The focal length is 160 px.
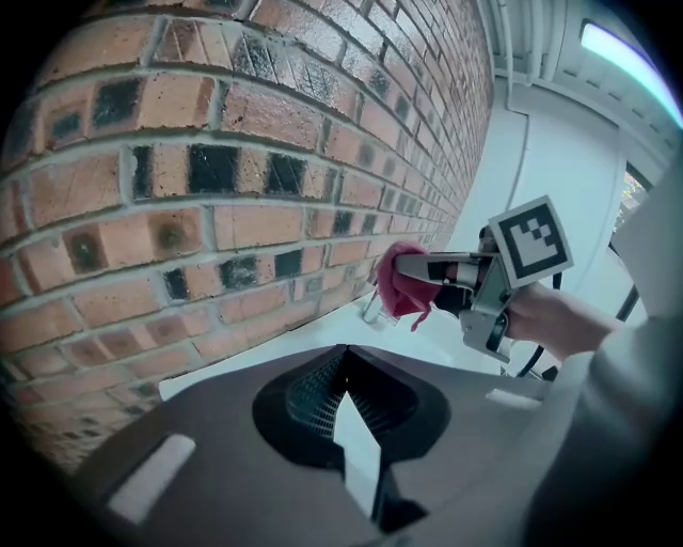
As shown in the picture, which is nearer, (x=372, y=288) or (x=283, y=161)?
(x=283, y=161)

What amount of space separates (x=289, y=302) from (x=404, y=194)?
1.207ft

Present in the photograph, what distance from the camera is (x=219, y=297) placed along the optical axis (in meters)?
0.177

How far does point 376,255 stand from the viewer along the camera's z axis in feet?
1.402

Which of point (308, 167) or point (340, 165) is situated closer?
point (308, 167)

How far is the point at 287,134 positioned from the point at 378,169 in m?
0.178

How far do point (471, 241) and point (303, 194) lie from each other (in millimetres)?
1647

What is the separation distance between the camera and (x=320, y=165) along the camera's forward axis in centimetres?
18.5

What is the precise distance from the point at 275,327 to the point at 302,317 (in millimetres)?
62

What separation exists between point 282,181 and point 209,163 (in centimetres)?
7.9

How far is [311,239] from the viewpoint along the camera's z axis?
0.796ft

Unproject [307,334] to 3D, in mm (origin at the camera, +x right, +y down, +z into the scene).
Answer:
(-79, 141, 339)

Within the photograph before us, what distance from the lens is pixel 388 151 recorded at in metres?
0.251

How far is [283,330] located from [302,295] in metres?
0.090

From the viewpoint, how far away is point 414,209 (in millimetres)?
456

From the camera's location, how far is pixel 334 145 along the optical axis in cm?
18.1

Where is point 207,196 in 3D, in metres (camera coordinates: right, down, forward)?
(-0.130, -0.072, 0.118)

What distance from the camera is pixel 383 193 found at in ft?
1.011

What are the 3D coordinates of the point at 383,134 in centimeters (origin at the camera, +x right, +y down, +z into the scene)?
(6.8, -23.4, 22.0)

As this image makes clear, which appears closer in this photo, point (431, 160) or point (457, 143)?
point (431, 160)

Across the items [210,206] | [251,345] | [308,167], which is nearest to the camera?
[210,206]

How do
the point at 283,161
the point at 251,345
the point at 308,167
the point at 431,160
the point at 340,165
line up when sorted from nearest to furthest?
the point at 283,161, the point at 308,167, the point at 340,165, the point at 251,345, the point at 431,160

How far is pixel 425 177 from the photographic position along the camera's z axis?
40.4 centimetres
